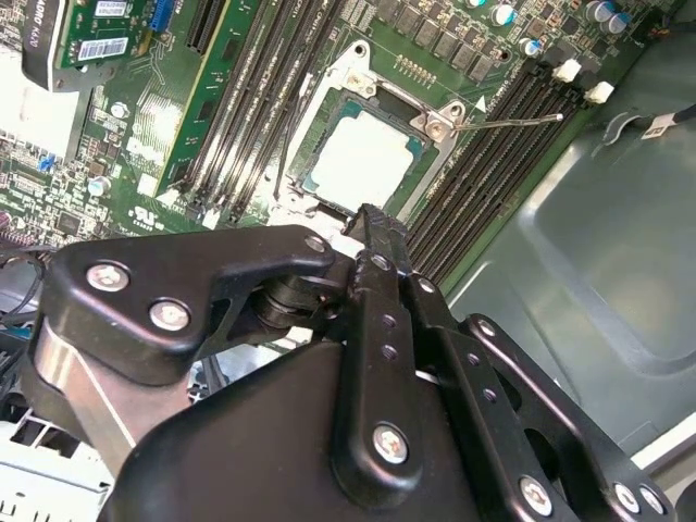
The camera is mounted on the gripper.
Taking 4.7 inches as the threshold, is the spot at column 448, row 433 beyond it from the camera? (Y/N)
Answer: N
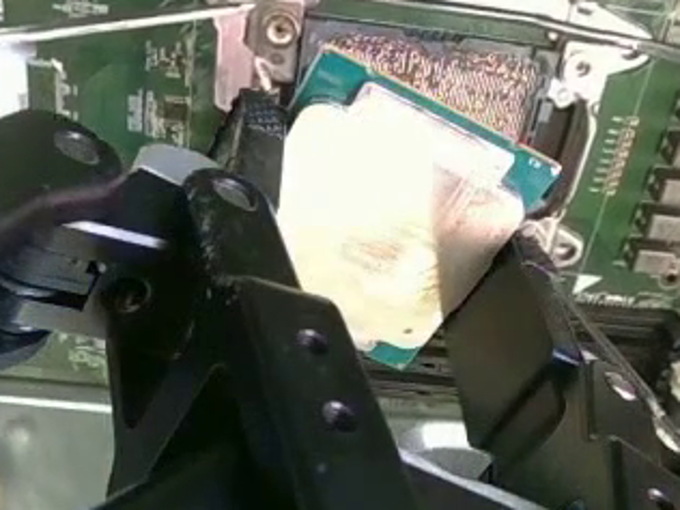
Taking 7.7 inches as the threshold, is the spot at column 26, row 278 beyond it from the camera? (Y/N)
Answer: N
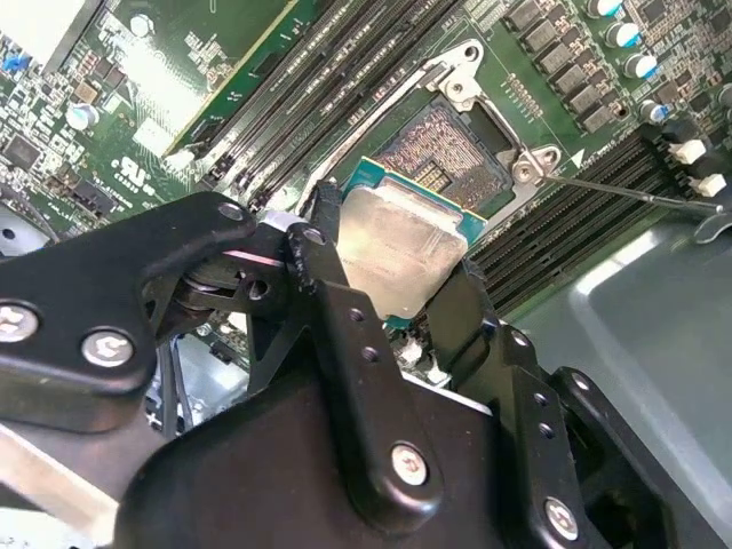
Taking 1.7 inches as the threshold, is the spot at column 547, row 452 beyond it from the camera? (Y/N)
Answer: Y
